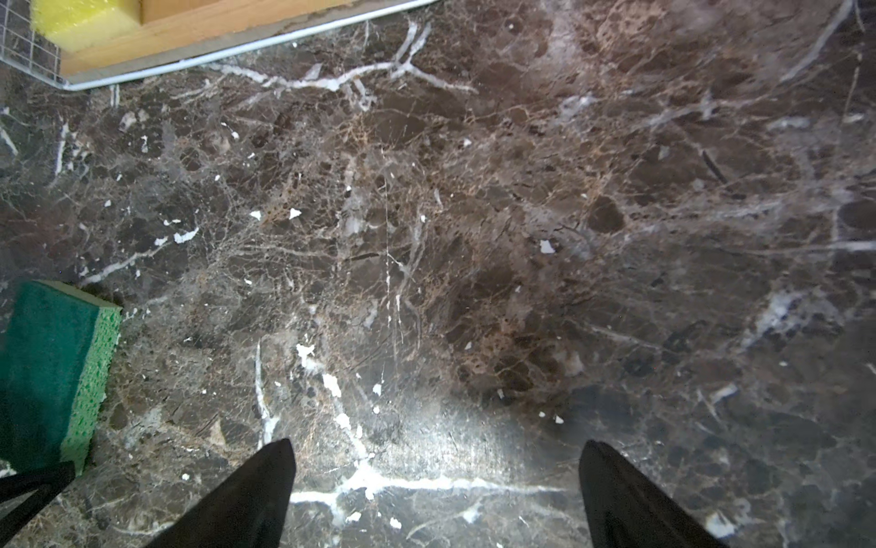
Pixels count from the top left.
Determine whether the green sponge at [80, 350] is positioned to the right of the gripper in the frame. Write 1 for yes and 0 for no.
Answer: 0
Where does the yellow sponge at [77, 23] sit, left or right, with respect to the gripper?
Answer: Left.
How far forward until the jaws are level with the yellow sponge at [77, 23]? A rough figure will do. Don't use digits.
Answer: One hundred ninety-two millimetres.
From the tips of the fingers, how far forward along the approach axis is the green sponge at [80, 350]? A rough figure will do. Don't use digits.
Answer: Ninety-nine millimetres.
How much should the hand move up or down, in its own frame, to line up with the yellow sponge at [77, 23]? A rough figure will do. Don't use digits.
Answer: One hundred forty millimetres up.
